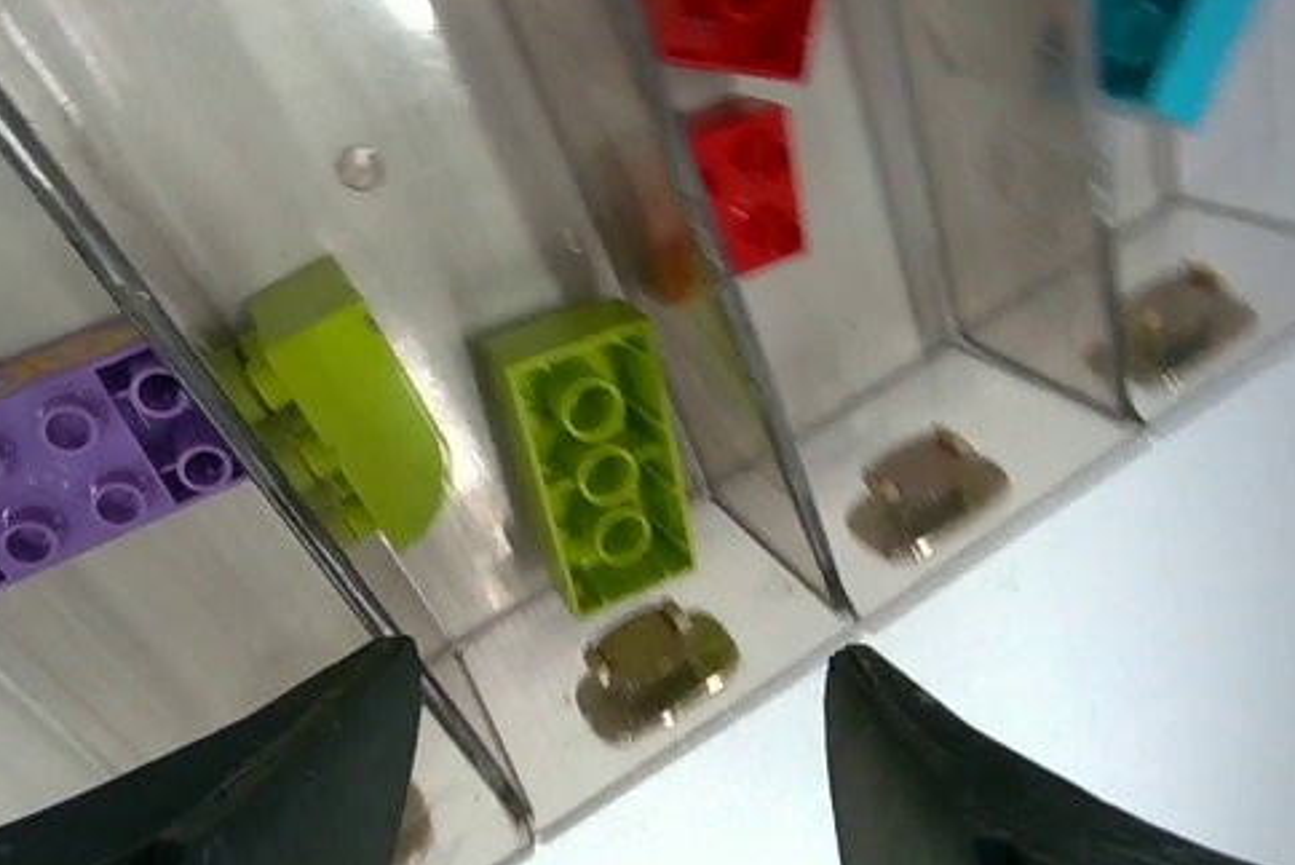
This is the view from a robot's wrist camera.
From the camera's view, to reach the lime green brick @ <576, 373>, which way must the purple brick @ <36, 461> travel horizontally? Right.
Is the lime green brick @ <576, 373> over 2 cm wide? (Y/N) Y.
